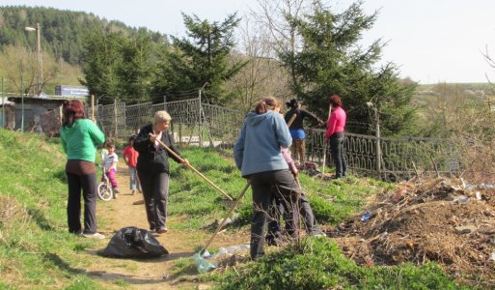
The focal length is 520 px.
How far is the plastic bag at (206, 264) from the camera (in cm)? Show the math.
Edge pixels: (194, 254), (215, 268)
Actual size ~ 26.4 cm
Size in pixels = sqrt((215 - 194)**2 + (268 - 254)**2) = 25 px
Depth = focal length * actual size / size in pixels = 520 * 26.4 / 25 = 549.1 cm
